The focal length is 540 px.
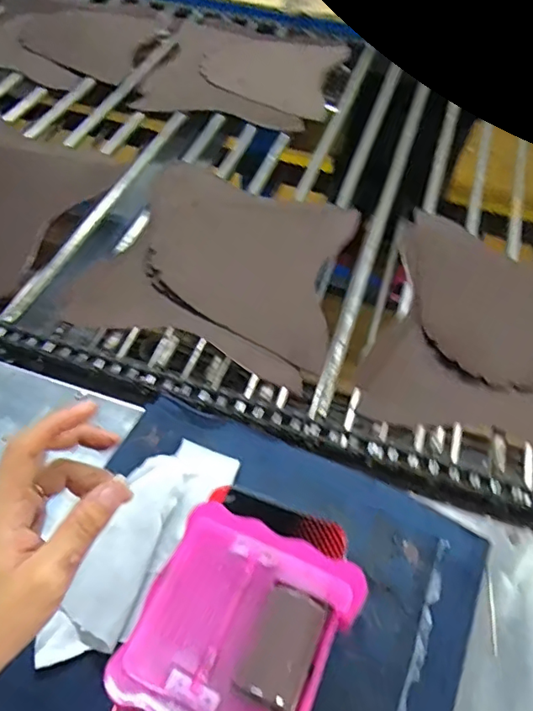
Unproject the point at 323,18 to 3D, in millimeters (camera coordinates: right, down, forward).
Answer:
(104, -617, 988)

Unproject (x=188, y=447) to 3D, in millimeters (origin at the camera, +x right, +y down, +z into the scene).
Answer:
(-66, 78, 459)

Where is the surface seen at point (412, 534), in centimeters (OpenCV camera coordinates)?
(11.8, 14.5, 43.6)

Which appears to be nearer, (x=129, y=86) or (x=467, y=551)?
(x=467, y=551)

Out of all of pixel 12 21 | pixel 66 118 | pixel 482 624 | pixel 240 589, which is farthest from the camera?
pixel 12 21

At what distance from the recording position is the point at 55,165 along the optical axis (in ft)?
2.369

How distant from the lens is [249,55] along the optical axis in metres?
0.930

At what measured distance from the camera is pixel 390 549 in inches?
16.83

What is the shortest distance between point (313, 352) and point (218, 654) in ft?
1.138

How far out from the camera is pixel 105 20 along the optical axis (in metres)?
1.027

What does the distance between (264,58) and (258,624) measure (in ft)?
3.006

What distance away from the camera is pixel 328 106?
2.781ft

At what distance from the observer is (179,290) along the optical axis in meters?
0.601

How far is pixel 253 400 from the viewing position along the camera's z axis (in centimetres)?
52.7

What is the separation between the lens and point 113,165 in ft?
2.469

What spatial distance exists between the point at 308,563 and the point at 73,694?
0.196 metres

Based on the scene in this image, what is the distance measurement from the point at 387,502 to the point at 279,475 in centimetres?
9.3

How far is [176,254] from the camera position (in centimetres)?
63.0

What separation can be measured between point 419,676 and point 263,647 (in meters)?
0.171

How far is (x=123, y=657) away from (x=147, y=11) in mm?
1155

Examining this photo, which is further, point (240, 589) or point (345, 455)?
point (345, 455)

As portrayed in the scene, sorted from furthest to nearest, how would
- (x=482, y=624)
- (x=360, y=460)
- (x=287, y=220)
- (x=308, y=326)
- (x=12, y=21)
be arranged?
(x=12, y=21), (x=287, y=220), (x=308, y=326), (x=360, y=460), (x=482, y=624)

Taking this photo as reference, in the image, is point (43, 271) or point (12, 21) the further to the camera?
point (12, 21)
